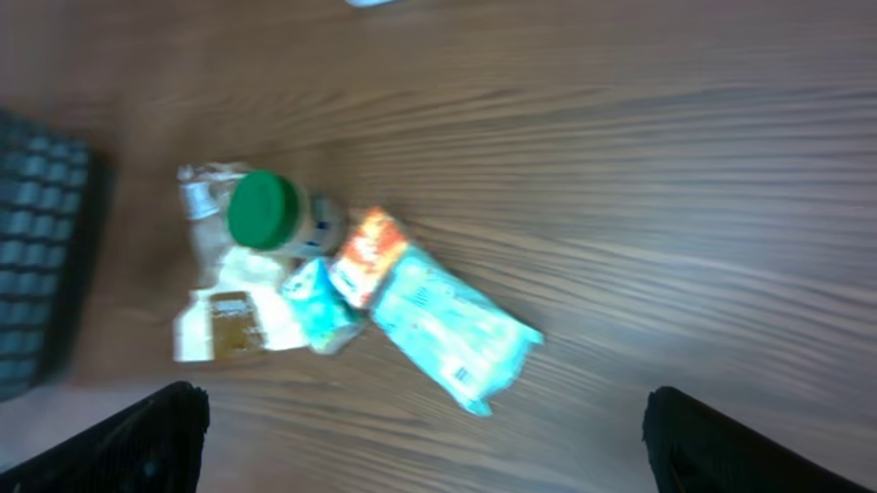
Do I correct left or right to get aligned with the jar lid near (263, 214)?
Hmm, left.

Do I correct left or right to get aligned with the teal packet near (458, 336)?
Should be right.

Going 4 in along the direction the fingers point: short of the jar lid near (263, 214) still? Reply YES or NO.
YES

